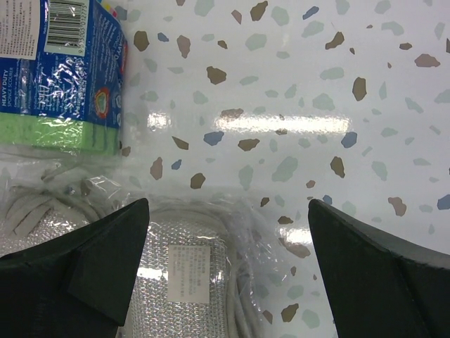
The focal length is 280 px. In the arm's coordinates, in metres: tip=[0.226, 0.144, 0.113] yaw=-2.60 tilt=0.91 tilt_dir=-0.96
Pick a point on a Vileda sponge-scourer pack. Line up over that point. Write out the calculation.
Vileda sponge-scourer pack: at (63, 47)
Going straight down, the gripper lands at: (239, 196)
Error right in the image ~ -0.119 m
Error up in the image ~ 0.108 m
Image right, in the arm's axes = (cos(yaw), sin(yaw)) = (cos(-2.60), sin(-2.60)) = (-0.857, -0.516)
Image up, in the arm's axes = (-sin(yaw), cos(yaw)) = (0.516, -0.857)
Move = error right * image right + error up * image up = -0.119 * (-0.857, -0.516) + 0.108 * (0.516, -0.857) = (0.158, -0.031) m
Goal = tip + move = (0.226, 0.144) + (0.158, -0.031) = (0.384, 0.113) m
Distance to move = sqrt(0.158**2 + (-0.031)**2) = 0.161 m
Already lined up (within 0.02 m)? 0.161 >= 0.02, so no
